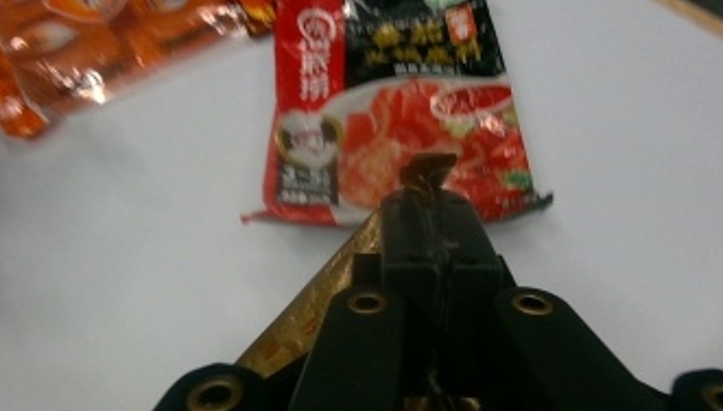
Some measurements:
Say which is more distant from the camera: the surface at (68, 162) or the surface at (689, 213). Answer in JSON.
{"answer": "surface at (68, 162)"}
Find the distance between the surface at (145, 195) and the camera. In centimetres, please. Answer in JSON.
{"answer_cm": 28.3}
Quick one: depth of the surface at (337, 204) (centimetres)? Answer in JSON.
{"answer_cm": 23.8}
What's the camera's distance to the surface at (558, 47) (centimetres)? Answer in JSON.
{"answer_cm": 32.8}
ok so the surface at (357, 326) and the surface at (33, 210), which one is further away from the camera in this shot
Answer in JSON.
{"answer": "surface at (33, 210)"}
